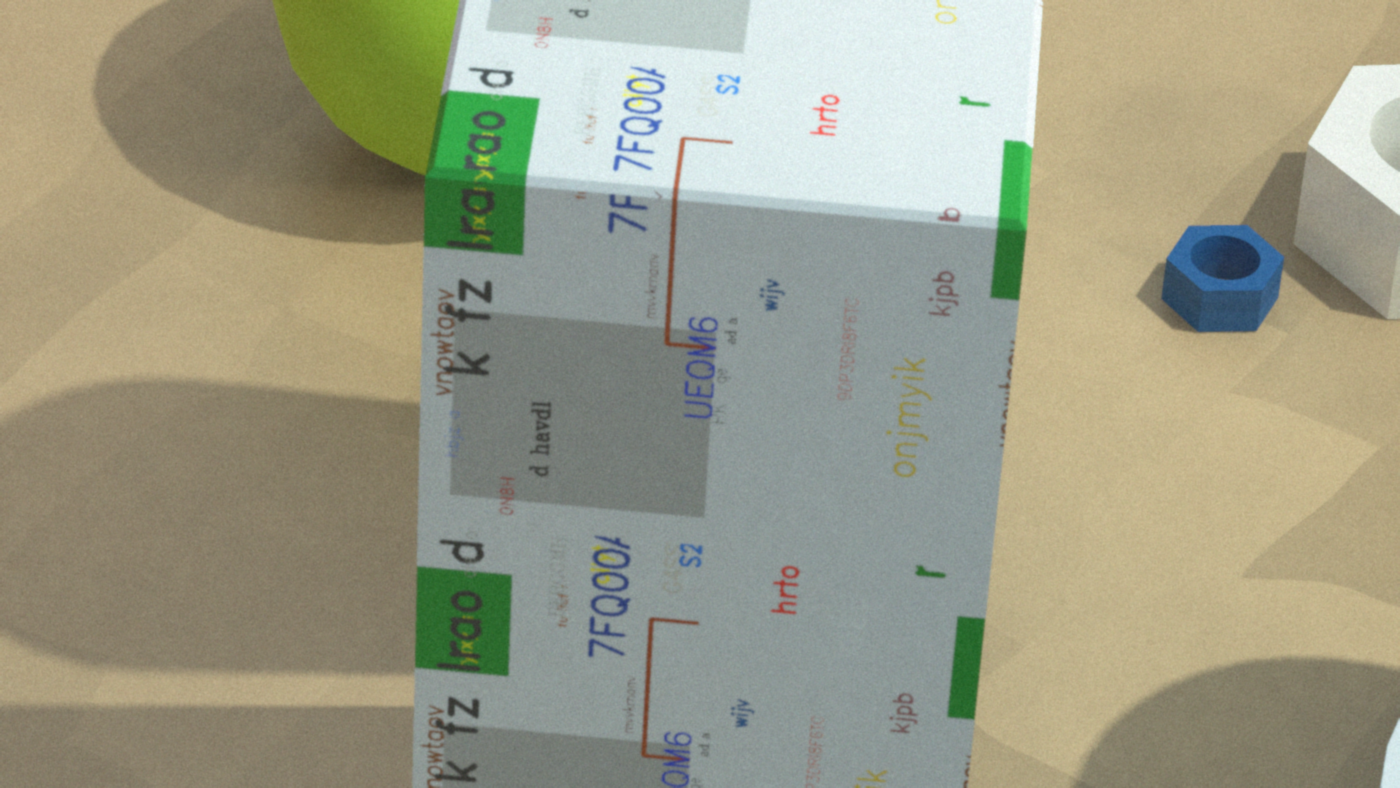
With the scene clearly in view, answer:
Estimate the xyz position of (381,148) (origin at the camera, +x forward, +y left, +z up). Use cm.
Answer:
(90.4, 4.9, 3.8)

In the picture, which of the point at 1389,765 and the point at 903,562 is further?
the point at 1389,765

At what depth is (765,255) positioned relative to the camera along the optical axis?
1.891ft

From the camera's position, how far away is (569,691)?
24.28 inches

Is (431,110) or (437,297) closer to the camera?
(437,297)

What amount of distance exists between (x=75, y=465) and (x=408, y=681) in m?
0.068

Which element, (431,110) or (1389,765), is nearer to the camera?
(1389,765)

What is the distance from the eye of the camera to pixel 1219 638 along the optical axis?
849 millimetres

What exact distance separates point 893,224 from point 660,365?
3.0 centimetres

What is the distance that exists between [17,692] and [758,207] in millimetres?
283

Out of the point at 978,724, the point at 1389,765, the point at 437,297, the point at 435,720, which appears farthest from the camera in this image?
the point at 978,724

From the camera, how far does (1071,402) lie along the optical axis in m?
0.888

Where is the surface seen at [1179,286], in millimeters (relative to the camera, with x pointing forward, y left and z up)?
(902, -74, 17)

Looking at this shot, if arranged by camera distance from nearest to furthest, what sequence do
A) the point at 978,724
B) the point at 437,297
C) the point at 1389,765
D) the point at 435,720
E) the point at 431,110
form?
the point at 437,297
the point at 435,720
the point at 1389,765
the point at 978,724
the point at 431,110

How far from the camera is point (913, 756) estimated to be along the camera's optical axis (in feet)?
2.029

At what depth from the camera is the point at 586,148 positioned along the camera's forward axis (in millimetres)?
577

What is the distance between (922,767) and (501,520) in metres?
0.054

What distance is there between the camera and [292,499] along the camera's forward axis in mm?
863

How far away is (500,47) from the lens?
589mm

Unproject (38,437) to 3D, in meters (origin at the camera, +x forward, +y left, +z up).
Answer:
(0.871, 0.099, -0.007)

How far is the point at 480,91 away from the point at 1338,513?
315mm

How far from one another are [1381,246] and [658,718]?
0.308 metres

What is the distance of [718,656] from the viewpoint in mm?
612
